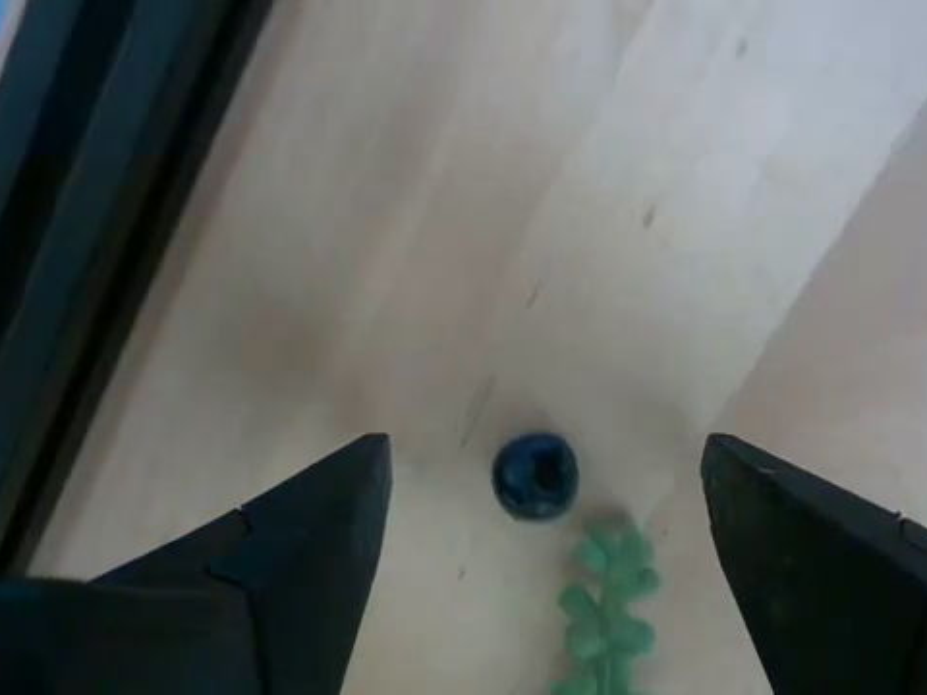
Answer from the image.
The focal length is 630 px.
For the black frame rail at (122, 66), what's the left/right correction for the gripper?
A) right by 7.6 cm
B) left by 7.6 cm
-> B
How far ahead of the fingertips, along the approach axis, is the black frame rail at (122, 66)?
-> 2.3 cm
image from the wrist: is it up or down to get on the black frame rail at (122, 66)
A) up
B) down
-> A
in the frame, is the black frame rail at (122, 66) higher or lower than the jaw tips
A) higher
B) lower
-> A
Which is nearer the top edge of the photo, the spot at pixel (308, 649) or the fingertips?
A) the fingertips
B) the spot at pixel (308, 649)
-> A
